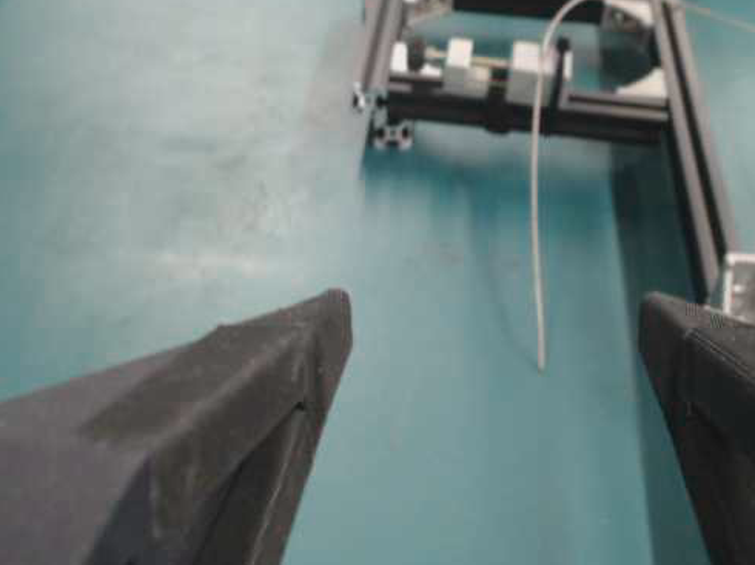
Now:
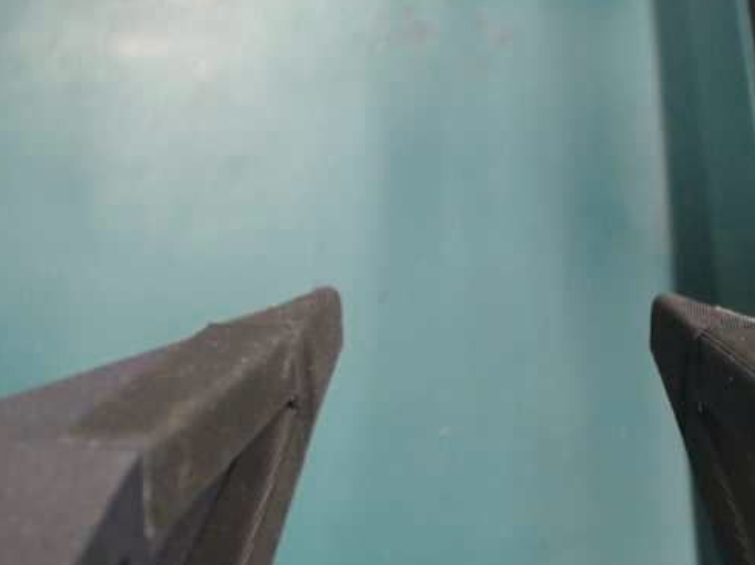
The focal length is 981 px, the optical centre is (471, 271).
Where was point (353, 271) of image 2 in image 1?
[404, 414]
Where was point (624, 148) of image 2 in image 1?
[600, 338]
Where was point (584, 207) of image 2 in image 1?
[571, 376]
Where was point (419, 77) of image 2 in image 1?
[452, 289]
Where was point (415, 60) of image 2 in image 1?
[449, 278]
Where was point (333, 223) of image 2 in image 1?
[390, 383]
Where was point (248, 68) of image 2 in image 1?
[331, 281]
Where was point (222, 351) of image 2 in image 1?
on the gripper
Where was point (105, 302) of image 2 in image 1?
hidden
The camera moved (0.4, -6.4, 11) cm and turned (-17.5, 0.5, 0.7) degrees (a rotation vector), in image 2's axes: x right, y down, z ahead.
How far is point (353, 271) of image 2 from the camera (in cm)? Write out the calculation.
Match in image 1: (404, 414)
Lens distortion: small
Corrected for the turn = (404, 414) rotated by (17.5, -0.5, -0.7) degrees = (395, 113)
Parallax in y = 113 − 271 = -158 px
Pixels from centre = 113 − 271 = -158 px
Depth = (focal length × move down − pixels from centre × move ahead) ÷ parallax = (981 × (-6.4) − (-158) × 11) ÷ (-158) = (-6278.4 − (-1738)) ÷ (-158) = -4540.4 ÷ (-158) = 28.7 cm
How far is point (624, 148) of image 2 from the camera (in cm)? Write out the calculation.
Match in image 1: (600, 338)
Lens distortion: small
Corrected for the turn = (600, 338) rotated by (17.5, -0.5, -0.7) degrees = (594, 32)
Parallax in y = 32 − 148 = -116 px
Pixels from centre = 32 − 271 = -239 px
Depth = (focal length × move down − pixels from centre × move ahead) ÷ parallax = (981 × (-6.4) − (-239) × 11) ÷ (-116) = (-6278.4 − (-2629)) ÷ (-116) = -3649.4 ÷ (-116) = 31.5 cm
